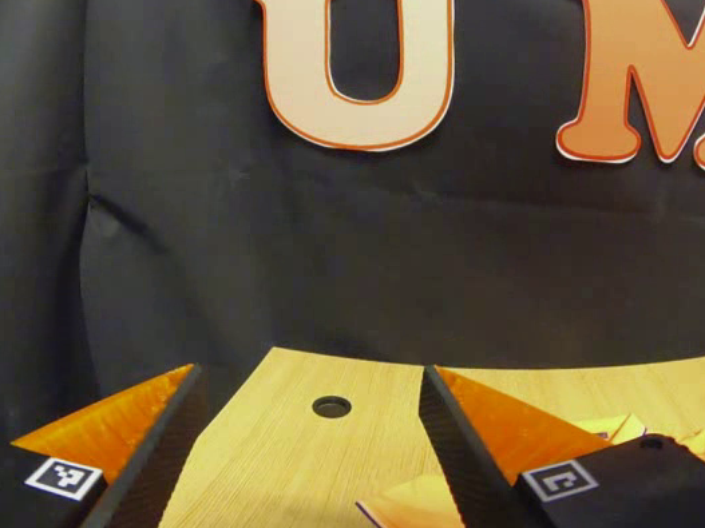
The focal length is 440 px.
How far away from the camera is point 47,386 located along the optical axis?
1.910ft

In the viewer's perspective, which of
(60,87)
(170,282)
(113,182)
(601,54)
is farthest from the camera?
(170,282)

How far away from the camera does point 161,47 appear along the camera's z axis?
0.56m

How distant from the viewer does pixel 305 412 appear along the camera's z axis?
0.60 meters

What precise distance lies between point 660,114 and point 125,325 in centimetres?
93.6

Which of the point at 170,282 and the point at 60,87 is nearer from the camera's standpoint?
the point at 60,87

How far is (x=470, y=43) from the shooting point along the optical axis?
0.48 meters

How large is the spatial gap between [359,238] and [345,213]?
51mm

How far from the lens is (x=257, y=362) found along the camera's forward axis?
80.7cm

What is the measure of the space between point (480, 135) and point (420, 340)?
39.6 centimetres

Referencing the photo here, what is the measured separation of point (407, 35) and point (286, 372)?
625mm

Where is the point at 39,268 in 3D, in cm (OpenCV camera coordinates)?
(-49.3, 3.1, 55.2)

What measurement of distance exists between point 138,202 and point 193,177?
0.11 metres

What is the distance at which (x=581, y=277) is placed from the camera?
596mm

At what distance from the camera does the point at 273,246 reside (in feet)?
2.39

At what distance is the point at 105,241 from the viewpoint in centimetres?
65.2

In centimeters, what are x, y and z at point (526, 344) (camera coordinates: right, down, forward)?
(29.4, 16.4, 67.9)

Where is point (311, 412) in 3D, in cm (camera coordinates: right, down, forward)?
(-5.6, 25.4, 60.3)

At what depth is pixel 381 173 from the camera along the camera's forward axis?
61.3 centimetres

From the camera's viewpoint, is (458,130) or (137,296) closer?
(458,130)

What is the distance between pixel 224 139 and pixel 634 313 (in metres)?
0.76

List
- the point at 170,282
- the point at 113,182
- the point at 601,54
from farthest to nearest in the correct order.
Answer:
1. the point at 170,282
2. the point at 113,182
3. the point at 601,54

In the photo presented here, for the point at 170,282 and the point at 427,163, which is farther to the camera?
the point at 170,282
